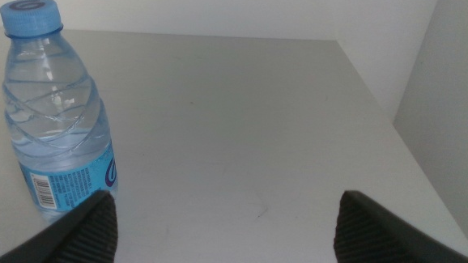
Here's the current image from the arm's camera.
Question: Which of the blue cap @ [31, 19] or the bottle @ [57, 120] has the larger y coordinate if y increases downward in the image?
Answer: the bottle

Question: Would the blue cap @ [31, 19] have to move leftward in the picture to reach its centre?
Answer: no

